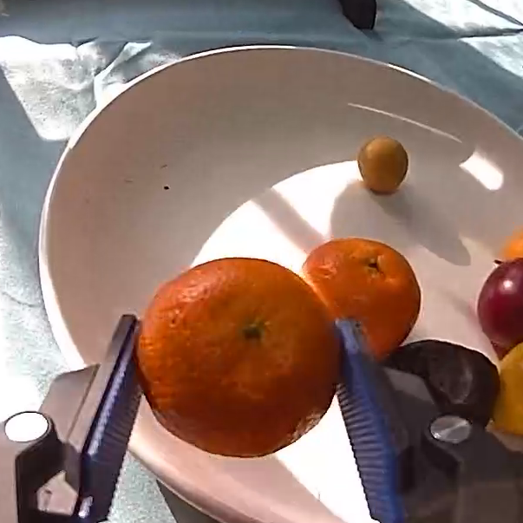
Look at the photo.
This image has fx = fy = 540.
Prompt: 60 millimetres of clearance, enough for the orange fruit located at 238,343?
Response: Yes

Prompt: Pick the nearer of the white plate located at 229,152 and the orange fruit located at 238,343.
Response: The orange fruit

